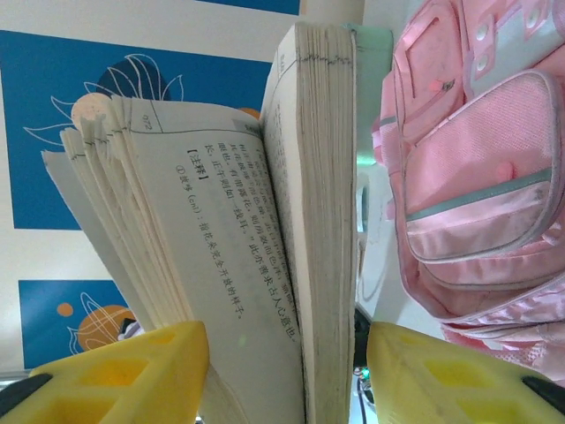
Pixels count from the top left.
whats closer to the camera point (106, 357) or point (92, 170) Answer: Point (106, 357).
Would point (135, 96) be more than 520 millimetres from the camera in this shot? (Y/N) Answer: Y.
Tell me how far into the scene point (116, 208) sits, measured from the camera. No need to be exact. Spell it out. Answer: One hundred five millimetres.
